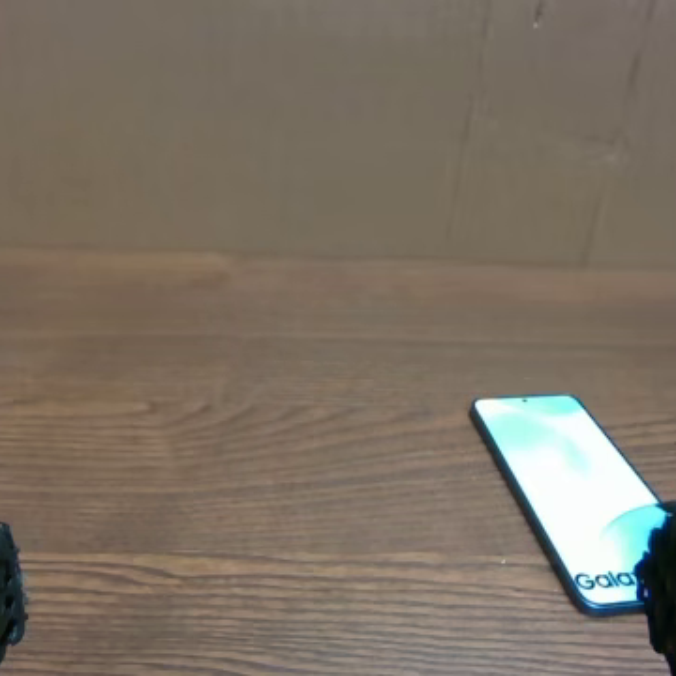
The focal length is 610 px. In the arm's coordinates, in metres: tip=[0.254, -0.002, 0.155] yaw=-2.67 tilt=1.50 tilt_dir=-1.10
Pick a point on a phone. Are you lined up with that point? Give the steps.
Phone: pixel (586, 498)
Spot straight below the gripper: below the picture
Gap right in the picture ≈ 0.159 m
Gap up in the picture ≈ 0.177 m
Picture right, in the arm's axes = (cos(yaw), sin(yaw)) = (cos(-2.67), sin(-2.67)) = (-0.891, -0.454)
Picture up, in the arm's axes = (-sin(yaw), cos(yaw)) = (0.454, -0.891)
Move = gap right × picture right + gap up × picture up = 0.159 × (-0.891, -0.454) + 0.177 × (0.454, -0.891) = (-0.061, -0.230) m
New position = tip + move = (0.254, -0.002) + (-0.061, -0.230) = (0.193, -0.232) m
Distance to move = √((-0.061)² + (-0.230)²) = 0.238 m
Lined up (within 0.02 m)? 0.238 ≥ 0.02, so no
